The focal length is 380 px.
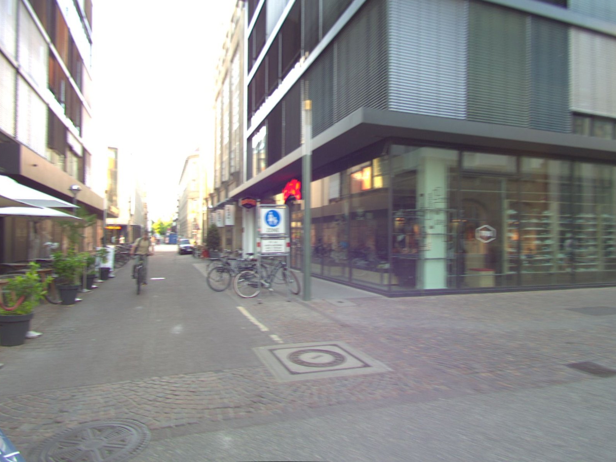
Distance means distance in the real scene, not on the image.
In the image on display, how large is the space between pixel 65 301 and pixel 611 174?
1594 cm

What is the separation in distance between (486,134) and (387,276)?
4.25 metres

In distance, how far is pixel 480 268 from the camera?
1192 centimetres

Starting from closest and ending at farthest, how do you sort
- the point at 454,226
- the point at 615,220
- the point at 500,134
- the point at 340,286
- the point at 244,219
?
the point at 500,134
the point at 454,226
the point at 340,286
the point at 615,220
the point at 244,219

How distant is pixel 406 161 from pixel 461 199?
1.94 meters

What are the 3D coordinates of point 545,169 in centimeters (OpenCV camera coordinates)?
(697, -177, 1175)

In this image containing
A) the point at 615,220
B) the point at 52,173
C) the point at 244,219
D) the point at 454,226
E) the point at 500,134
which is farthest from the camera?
the point at 244,219

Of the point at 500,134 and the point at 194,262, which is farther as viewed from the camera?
the point at 194,262

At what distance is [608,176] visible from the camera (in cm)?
1271

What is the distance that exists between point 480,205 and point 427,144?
15.3 m

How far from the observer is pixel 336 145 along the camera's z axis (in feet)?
34.1

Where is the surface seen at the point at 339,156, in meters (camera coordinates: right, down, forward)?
(0.94, -2.18, 11.52)

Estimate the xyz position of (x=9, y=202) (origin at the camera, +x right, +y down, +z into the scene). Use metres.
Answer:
(-5.79, -0.54, 7.10)

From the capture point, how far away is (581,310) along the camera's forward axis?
27.1 feet

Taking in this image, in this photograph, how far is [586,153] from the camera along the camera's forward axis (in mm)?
11535

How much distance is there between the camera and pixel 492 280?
10.8 meters

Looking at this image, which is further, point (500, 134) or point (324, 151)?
point (324, 151)

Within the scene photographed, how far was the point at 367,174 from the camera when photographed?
43.2ft

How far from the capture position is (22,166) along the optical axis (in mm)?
12961

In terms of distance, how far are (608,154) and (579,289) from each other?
3.90 metres

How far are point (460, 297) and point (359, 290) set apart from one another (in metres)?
2.46

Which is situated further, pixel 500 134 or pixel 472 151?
pixel 472 151

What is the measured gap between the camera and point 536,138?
9983 millimetres
